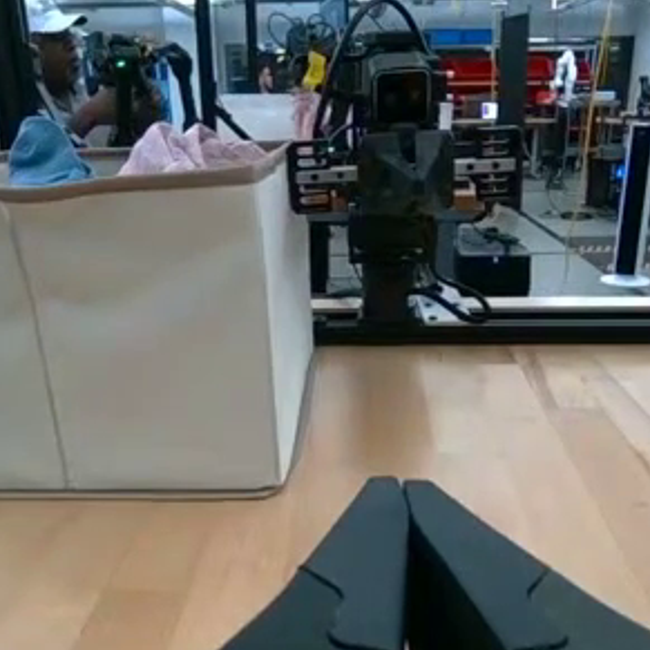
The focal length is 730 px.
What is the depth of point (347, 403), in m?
0.635
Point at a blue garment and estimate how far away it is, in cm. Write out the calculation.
Position in the image: (45, 164)
Opposite edges: (10, 153), (75, 148)
Size in the image = √((75 - 10)² + (153 - 148)²) = 65 px
Real size ≈ 4.9 cm
Distance from the camera = focal length · real size / size in the image = 730 · 4.9 / 65 = 55.0 cm
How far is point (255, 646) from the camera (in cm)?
6.1
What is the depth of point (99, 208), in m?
0.433
